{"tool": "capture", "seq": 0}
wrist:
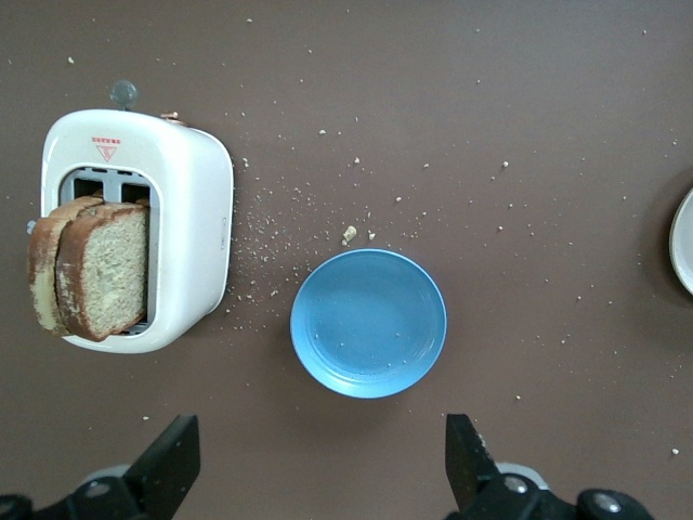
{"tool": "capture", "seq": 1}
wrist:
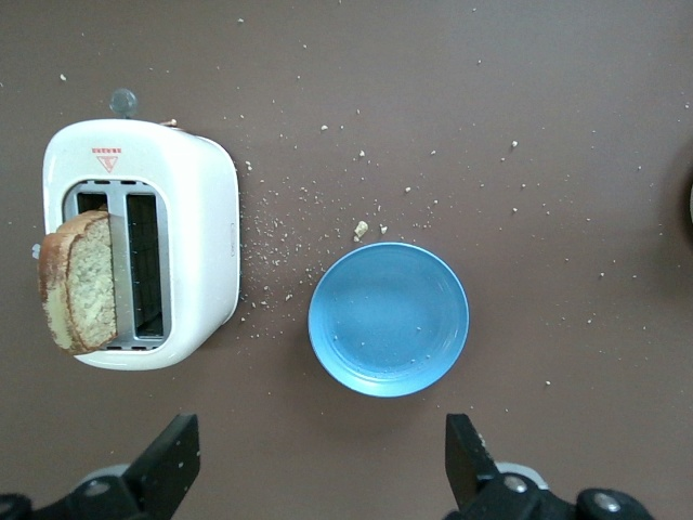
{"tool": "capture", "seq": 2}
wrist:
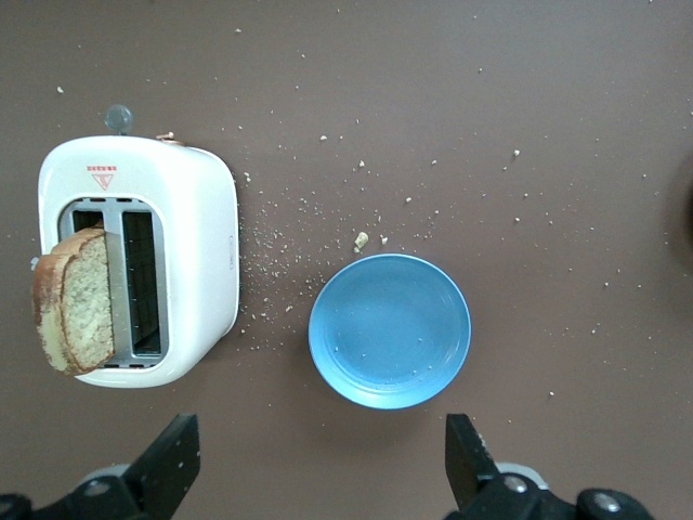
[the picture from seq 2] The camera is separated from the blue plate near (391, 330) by 0.533m.
